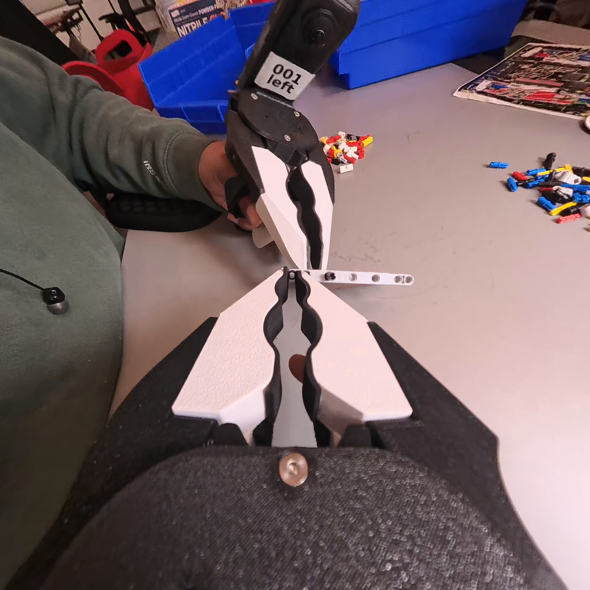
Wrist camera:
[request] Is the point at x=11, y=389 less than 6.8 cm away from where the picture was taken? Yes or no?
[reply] No.
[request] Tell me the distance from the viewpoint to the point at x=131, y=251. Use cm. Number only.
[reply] 30.3
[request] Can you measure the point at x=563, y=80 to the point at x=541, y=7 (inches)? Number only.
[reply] 64.9
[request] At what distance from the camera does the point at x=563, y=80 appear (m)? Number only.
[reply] 0.329
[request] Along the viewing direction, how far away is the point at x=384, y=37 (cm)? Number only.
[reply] 37.8
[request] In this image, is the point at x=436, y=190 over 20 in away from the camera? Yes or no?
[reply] No.
